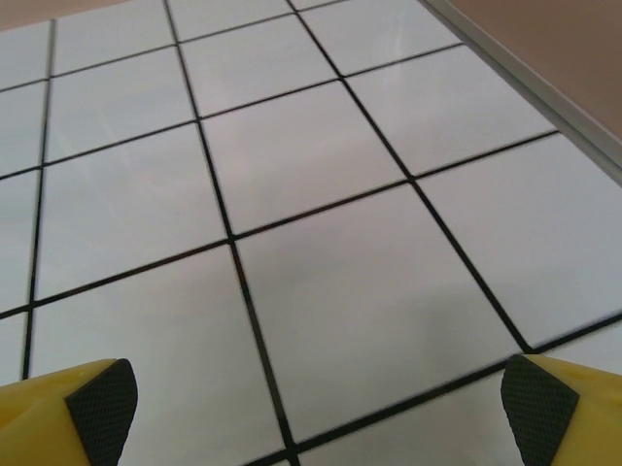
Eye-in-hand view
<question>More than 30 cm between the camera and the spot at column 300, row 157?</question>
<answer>No.</answer>
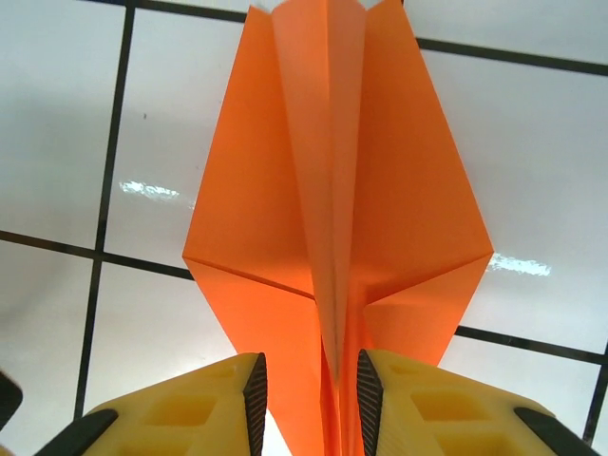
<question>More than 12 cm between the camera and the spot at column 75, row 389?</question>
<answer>Yes.</answer>
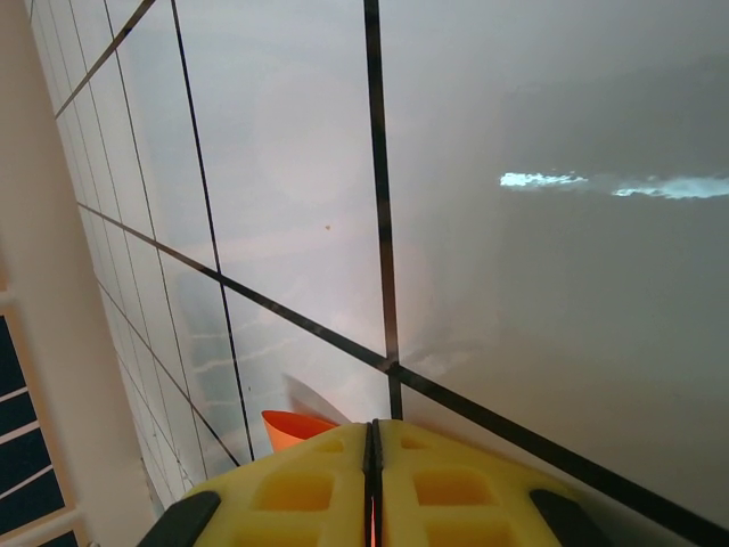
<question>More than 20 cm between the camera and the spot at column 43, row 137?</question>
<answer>Yes.</answer>
